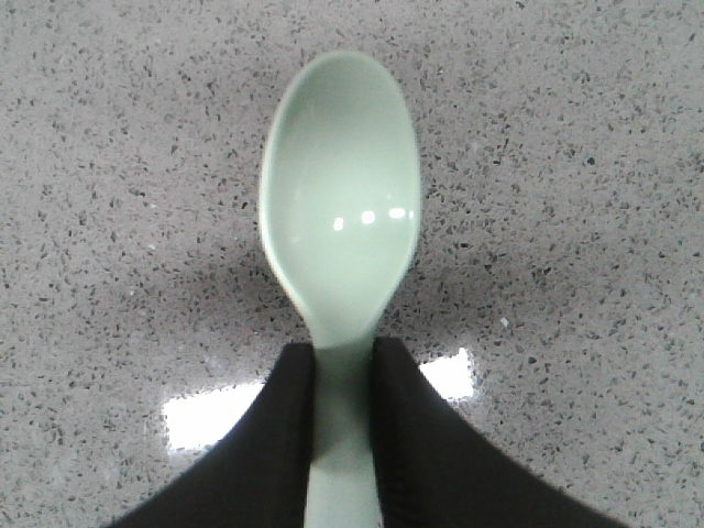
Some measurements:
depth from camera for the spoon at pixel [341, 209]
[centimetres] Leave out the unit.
11.0
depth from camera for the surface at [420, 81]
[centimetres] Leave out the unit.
21.9
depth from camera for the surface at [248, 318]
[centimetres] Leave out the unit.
21.3
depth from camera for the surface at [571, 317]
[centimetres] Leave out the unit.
21.4
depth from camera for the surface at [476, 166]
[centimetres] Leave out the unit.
21.7
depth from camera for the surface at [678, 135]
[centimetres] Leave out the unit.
21.8
